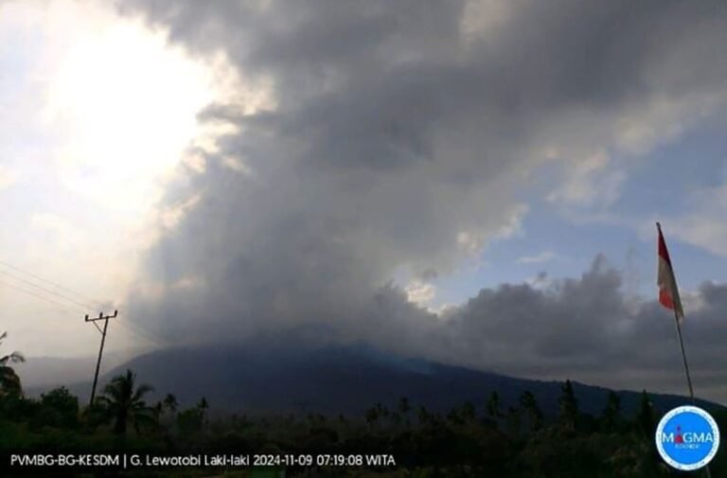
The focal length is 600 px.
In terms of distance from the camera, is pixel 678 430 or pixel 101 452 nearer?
pixel 678 430

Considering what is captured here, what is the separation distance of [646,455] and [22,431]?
59790 millimetres

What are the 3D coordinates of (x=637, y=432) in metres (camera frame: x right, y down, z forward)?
(33.38, 23.52, 73.62)

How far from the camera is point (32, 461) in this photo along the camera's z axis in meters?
45.2

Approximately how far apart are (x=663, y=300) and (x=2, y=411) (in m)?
60.0

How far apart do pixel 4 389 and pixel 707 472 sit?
63379 mm

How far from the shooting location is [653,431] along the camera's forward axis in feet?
208

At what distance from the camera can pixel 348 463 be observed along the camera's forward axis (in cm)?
7969

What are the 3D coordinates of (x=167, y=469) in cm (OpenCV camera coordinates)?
(-1923, 2252, 5919)

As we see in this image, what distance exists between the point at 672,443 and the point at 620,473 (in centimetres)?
5700

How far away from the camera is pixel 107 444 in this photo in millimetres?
52156

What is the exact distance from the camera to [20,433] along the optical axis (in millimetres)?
47812

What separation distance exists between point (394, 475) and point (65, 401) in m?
43.6

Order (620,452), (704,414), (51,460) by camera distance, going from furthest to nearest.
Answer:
(620,452), (51,460), (704,414)

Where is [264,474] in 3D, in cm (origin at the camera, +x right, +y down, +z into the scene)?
(-627, 1494, 3831)

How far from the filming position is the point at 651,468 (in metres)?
60.3

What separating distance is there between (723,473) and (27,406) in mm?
70791

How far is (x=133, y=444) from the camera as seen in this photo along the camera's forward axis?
54812 mm

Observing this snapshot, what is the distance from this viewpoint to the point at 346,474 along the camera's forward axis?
2916 inches

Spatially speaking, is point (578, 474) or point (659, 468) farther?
point (578, 474)

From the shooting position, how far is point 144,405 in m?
57.0

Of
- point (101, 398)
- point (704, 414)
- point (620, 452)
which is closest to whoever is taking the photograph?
point (704, 414)

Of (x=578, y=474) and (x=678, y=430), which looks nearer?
(x=678, y=430)
